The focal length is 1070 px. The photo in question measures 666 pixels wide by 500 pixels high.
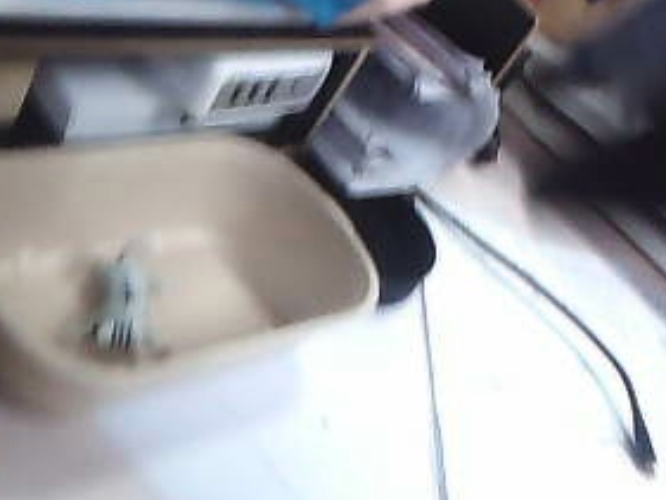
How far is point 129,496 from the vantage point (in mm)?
380

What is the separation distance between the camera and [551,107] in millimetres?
726

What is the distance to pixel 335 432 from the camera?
0.457 meters

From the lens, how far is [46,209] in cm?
42.6

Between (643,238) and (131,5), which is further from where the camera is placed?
(643,238)

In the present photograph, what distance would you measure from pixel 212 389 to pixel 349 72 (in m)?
0.163

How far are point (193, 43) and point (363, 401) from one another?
173 millimetres

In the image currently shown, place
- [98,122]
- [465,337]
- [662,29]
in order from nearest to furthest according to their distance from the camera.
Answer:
[662,29] < [98,122] < [465,337]

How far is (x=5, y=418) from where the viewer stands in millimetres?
376

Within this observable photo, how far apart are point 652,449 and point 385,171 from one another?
0.199 metres

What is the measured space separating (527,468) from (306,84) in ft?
0.669

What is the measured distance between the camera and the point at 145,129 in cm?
45.9

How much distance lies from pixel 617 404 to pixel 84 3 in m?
0.356

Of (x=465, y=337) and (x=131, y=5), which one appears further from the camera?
(x=465, y=337)

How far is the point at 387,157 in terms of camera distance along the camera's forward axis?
52.4 cm

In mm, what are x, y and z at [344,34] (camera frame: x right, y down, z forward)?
(5, -93, 477)

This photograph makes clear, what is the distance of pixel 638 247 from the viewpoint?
0.717 meters

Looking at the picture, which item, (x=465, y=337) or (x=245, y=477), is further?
(x=465, y=337)

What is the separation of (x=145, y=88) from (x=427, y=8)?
21.6cm

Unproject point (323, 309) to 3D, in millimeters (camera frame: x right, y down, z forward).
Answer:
(-4, 26, 472)

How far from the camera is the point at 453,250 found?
60.9 centimetres

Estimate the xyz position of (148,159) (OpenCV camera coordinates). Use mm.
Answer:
(-78, -38, 452)

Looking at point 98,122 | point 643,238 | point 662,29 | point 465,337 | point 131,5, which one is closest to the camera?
point 662,29
